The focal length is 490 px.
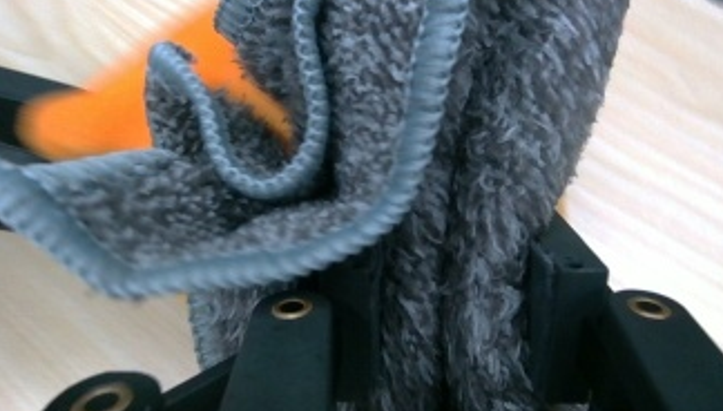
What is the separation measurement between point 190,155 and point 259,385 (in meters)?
0.05

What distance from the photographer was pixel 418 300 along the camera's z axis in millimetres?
86

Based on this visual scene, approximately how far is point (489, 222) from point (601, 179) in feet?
0.53

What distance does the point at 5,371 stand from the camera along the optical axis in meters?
0.19

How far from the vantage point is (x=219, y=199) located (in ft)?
0.28

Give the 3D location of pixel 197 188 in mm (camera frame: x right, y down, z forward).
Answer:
(-28, -3, 85)

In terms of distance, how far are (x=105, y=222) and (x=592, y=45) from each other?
80mm

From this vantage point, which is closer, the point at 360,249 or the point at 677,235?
the point at 360,249

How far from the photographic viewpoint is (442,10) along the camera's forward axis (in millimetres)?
71

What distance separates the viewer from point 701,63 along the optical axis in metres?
0.24

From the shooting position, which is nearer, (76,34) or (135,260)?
(135,260)

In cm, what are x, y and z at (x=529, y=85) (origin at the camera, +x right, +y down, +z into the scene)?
(2.7, -1.9, 7.7)

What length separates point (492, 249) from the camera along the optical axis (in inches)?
3.20

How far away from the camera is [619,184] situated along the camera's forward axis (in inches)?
8.37

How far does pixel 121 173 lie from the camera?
0.256 ft

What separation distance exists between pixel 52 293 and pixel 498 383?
186 mm

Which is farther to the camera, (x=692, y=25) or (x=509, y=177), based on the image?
(x=692, y=25)

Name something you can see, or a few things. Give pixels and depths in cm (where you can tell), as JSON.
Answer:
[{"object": "grey cloth", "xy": [463, 155], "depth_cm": 8.3}, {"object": "orange toy", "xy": [117, 103]}]
